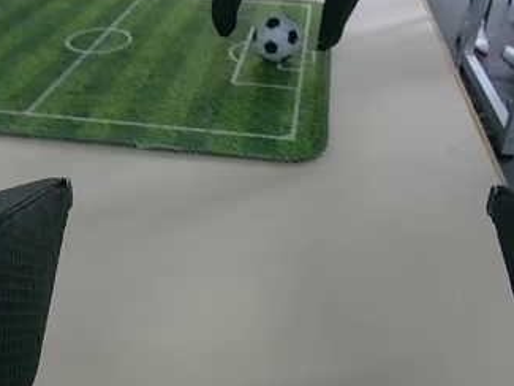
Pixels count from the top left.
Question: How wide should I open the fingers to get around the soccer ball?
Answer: Approximately 0.022 metres.

